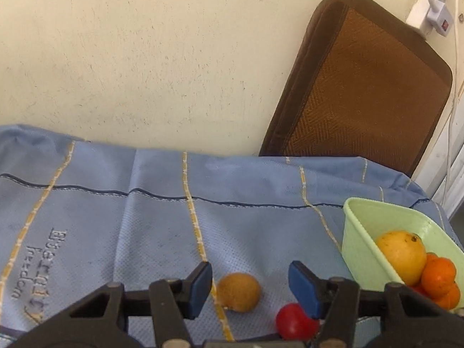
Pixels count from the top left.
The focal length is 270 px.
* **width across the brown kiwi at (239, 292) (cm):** 3.0
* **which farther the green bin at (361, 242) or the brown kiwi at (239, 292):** green bin
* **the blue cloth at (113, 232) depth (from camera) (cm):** 19.4
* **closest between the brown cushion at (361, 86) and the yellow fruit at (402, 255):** yellow fruit
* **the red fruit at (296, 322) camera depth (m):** 0.155
